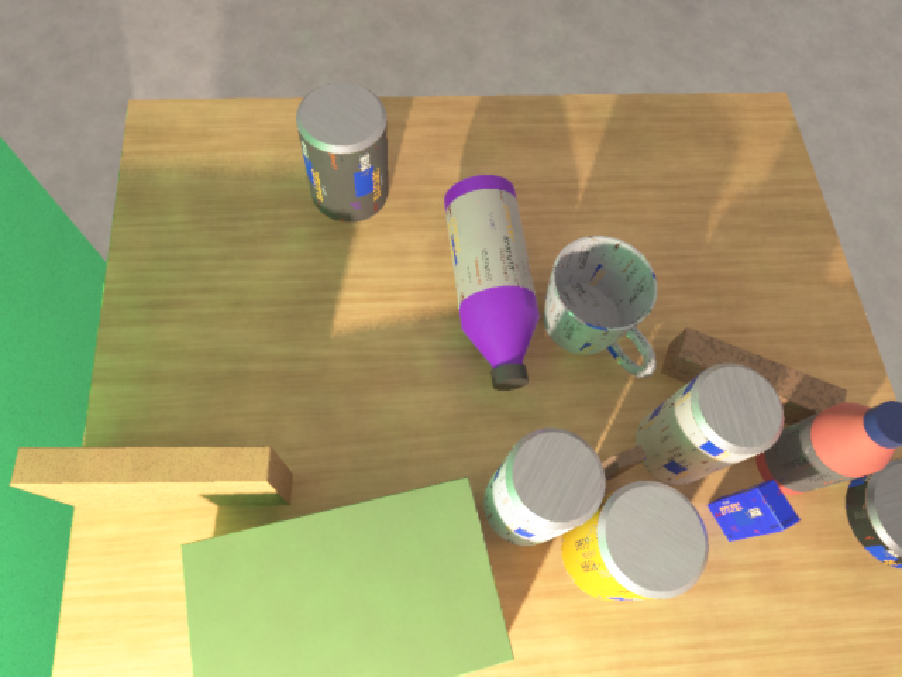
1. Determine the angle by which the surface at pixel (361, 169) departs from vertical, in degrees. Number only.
0
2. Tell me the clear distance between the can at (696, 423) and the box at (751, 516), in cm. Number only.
2.1
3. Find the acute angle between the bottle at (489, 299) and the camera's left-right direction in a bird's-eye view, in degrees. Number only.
83
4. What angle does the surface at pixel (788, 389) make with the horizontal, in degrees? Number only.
0
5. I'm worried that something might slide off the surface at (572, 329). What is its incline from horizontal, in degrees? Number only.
84
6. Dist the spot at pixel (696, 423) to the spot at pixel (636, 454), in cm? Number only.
5.3
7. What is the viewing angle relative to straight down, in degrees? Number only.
23
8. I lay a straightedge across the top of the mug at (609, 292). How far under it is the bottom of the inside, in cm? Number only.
6.9
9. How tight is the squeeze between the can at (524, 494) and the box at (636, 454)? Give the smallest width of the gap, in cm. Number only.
2.7
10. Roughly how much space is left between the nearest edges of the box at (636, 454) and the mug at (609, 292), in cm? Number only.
7.0
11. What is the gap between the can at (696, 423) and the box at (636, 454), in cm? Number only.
2.4
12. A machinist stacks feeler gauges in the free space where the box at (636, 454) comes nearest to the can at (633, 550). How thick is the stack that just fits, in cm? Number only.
1.4
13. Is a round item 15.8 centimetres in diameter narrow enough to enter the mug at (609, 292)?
No.
